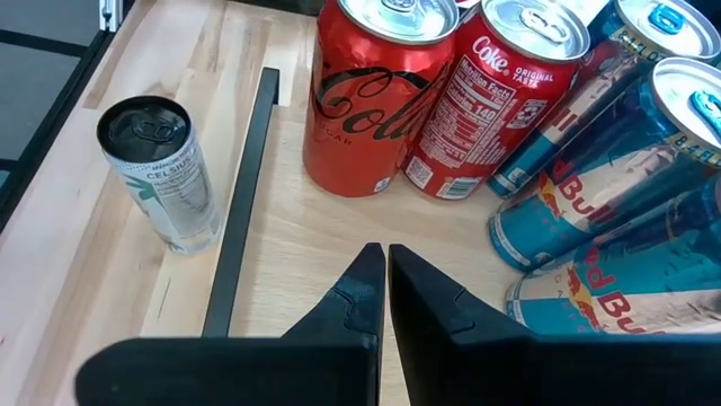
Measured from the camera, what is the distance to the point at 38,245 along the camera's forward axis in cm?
33.0

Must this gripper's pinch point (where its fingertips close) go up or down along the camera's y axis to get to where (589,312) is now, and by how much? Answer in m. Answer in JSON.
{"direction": "down", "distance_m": 0.033}

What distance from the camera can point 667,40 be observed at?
0.527 feet

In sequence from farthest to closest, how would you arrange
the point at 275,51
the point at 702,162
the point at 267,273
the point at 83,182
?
the point at 275,51 > the point at 83,182 > the point at 267,273 > the point at 702,162

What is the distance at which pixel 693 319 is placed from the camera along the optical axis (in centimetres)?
12.9

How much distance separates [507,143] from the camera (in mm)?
196

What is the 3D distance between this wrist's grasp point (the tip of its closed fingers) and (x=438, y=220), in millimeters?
149

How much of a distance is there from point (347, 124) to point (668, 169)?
137mm

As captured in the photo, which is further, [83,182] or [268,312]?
[83,182]

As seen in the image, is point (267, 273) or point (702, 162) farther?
point (267, 273)

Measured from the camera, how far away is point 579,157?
0.568ft

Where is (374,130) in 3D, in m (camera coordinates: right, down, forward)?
(0.008, -0.035, 0.184)

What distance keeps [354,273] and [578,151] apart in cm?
14.7

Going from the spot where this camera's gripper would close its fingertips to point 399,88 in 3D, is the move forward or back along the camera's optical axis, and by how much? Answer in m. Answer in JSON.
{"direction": "forward", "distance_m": 0.051}

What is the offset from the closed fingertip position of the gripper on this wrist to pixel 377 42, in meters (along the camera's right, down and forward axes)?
(-0.002, -0.082, 0.037)

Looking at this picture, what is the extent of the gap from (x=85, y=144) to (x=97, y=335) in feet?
0.67

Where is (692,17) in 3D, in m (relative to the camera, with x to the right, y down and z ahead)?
(0.158, -0.086, 0.170)

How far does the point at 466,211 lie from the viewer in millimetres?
259

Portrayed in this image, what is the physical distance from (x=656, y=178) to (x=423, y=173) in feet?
0.39

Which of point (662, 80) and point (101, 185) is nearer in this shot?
point (662, 80)

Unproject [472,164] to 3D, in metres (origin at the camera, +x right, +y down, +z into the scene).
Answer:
(0.067, -0.021, 0.212)

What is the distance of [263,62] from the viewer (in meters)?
0.49

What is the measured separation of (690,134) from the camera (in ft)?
0.43

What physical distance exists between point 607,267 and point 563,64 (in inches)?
3.54

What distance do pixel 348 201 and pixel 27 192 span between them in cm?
33.2

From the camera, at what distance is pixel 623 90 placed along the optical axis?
17.0 centimetres

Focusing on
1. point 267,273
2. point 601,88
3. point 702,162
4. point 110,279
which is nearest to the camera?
point 702,162
